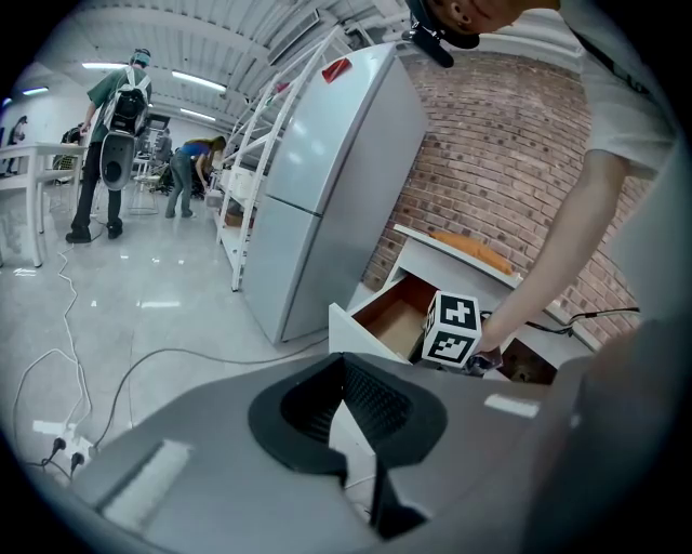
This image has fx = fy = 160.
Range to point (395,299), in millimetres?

About 476 mm

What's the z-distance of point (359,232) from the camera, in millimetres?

About 789 mm

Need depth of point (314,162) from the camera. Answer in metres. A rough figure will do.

About 0.53 m

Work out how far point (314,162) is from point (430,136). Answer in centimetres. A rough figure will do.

About 85 cm

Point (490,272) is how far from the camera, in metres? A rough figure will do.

About 0.23 m

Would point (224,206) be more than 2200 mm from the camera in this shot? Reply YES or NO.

NO

